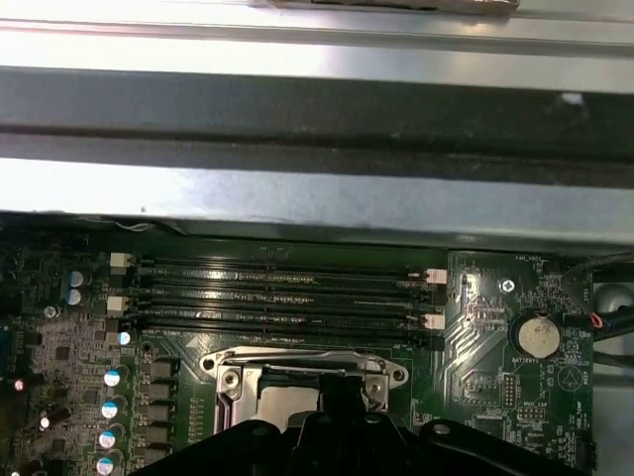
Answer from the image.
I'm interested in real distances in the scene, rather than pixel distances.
Input: Could you work out the distance between the spot at pixel (124, 330) and the spot at pixel (243, 244)?
Output: 7.2cm
Input: Where along the depth axis is the spot at pixel (191, 317), counting from the camera?
Output: 19.5cm
Input: Can you measure the spot at pixel (390, 310) to the spot at pixel (191, 317)?
Output: 9.8cm
Input: Work out how far the spot at pixel (124, 330) is from the camera's viewpoint.
Output: 19.2cm
Input: Estimate the distance between the camera and the spot at pixel (320, 240).
Output: 19.4cm
Input: Say the depth of the spot at pixel (243, 244).
Output: 19.8cm
